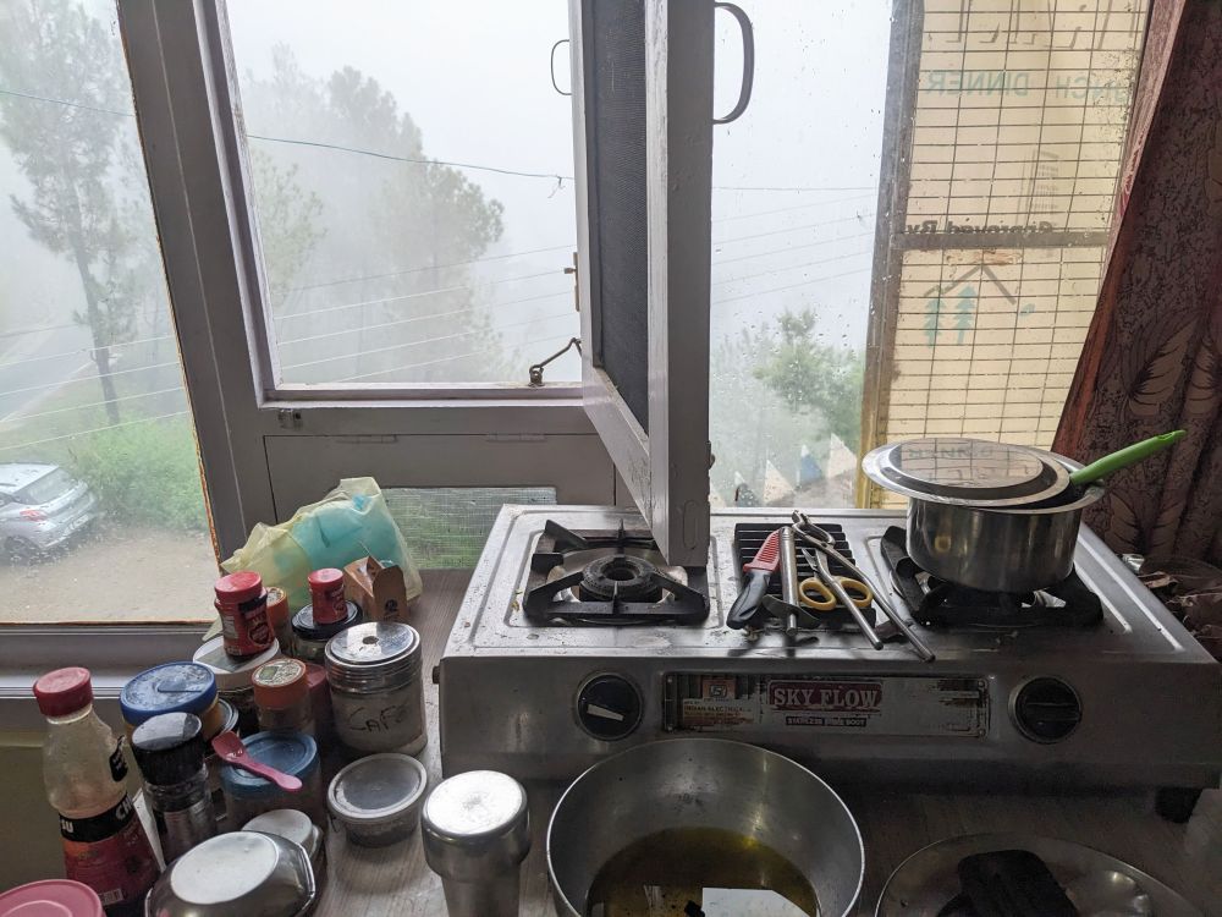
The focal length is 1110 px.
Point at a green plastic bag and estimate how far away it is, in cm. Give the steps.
Position in the image: (326, 542)
Edge pixels: (221, 564), (397, 527)
Apparent size = sqrt((397 - 221)**2 + (564 - 527)**2) = 180 px
Real size ~ 21.3 cm
Depth = focal length * real size / apparent size = 1110 * 21.3 / 180 = 131.3 cm
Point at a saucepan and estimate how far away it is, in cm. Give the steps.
Position in the image: (996, 506)
Edge pixels: (871, 479), (1182, 435)
Apparent size = sqrt((1182 - 871)**2 + (479 - 435)**2) = 314 px
Real size ~ 27.3 cm
Depth = focal length * real size / apparent size = 1110 * 27.3 / 314 = 96.5 cm
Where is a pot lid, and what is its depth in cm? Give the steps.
Position in the image: (967, 471)
Edge pixels: (862, 464), (1067, 478)
Apparent size = sqrt((1067 - 862)**2 + (478 - 464)**2) = 205 px
Real size ~ 18.5 cm
Depth = focal length * real size / apparent size = 1110 * 18.5 / 205 = 100.2 cm
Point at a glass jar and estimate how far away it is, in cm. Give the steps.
Position in the image: (175, 780)
Edge pixels: (164, 713), (187, 850)
Apparent size = sqrt((187 - 164)**2 + (850 - 713)**2) = 139 px
Real size ~ 11.2 cm
Depth = focal length * real size / apparent size = 1110 * 11.2 / 139 = 89.4 cm
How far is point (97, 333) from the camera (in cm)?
151.4
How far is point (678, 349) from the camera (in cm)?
88.2
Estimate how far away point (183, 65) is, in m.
1.33
